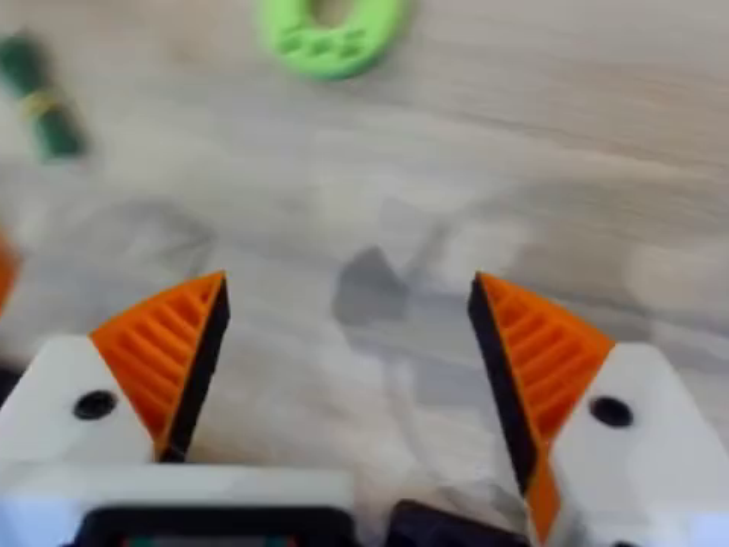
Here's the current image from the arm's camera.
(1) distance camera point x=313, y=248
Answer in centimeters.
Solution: about 37.2 centimeters
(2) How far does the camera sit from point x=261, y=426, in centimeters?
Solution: about 39.3 centimeters
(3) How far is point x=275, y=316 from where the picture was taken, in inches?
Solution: about 15.0 inches
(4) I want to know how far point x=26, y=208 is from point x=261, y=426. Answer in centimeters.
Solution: about 24.5 centimeters
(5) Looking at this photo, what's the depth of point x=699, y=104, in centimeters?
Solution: about 32.0 centimeters
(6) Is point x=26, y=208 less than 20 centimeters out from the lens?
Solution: no
